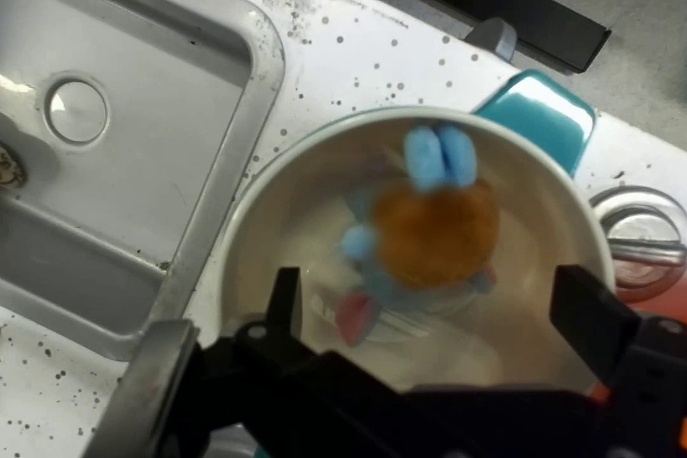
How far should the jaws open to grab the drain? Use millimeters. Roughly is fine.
~40mm
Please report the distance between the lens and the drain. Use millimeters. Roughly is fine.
~290mm
